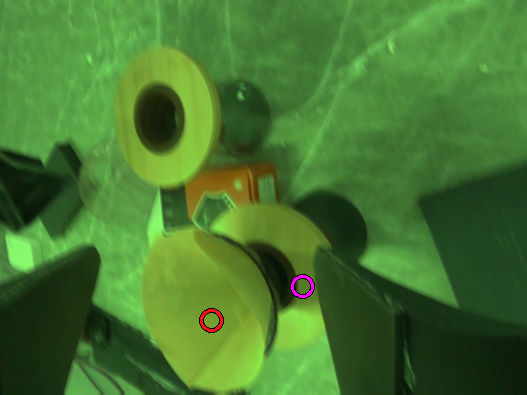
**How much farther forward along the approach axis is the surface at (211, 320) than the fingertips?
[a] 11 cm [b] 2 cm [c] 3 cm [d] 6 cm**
c

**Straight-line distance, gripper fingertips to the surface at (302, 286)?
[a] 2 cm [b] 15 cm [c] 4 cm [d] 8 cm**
b

